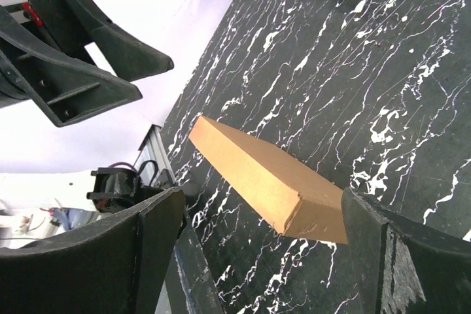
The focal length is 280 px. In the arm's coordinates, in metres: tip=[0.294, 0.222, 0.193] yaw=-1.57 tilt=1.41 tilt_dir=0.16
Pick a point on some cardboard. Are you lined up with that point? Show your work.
Cardboard: pixel (293, 197)
Where the gripper would land, going straight down: (398, 239)
Error right in the picture ≈ -0.017 m
Error up in the picture ≈ 0.013 m
Picture right, in the arm's axes = (cos(yaw), sin(yaw)) = (cos(-1.57), sin(-1.57)) = (0.001, -1.000)
Picture up, in the arm's axes = (-sin(yaw), cos(yaw)) = (1.000, 0.001)
Move = error right × picture right + error up × picture up = -0.017 × (0.001, -1.000) + 0.013 × (1.000, 0.001) = (0.013, 0.017) m
New position = tip + move = (0.294, 0.222) + (0.013, 0.017) = (0.307, 0.239) m
Length of the move = √(0.013² + 0.017²) = 0.021 m
Lined up (within 0.02 m)? 0.021 ≥ 0.02, so no
